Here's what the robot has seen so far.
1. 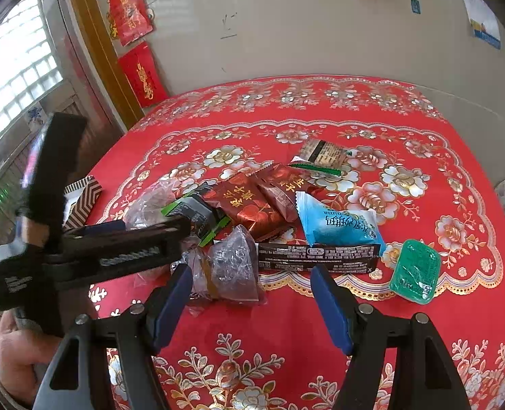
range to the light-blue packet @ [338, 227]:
5.8 inches
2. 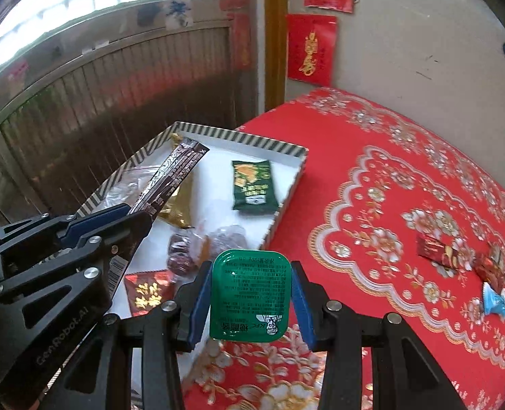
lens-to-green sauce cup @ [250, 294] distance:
4.1 inches
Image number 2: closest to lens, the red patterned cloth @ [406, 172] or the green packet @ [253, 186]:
the green packet
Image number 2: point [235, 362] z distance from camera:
5.4 inches
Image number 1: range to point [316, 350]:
4.8 inches
